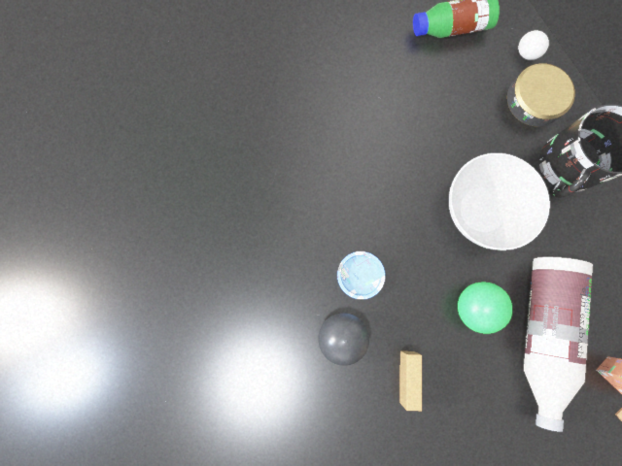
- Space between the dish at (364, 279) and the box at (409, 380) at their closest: 8.3 cm
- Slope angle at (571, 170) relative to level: 89 degrees
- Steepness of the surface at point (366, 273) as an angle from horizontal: 0 degrees
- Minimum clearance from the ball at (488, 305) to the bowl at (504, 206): 4.5 cm
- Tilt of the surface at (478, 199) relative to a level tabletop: 0 degrees
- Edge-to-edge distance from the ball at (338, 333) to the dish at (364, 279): 2.5 cm
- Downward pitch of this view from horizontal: 81 degrees
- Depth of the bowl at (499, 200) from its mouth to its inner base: 5.7 cm
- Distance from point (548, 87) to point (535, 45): 6.6 cm
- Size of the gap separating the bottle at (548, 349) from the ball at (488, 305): 2.8 cm
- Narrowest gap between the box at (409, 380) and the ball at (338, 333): 4.8 cm
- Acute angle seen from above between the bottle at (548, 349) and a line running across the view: 80 degrees
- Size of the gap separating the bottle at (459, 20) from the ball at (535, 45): 4.3 cm
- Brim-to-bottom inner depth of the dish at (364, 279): 1.1 cm
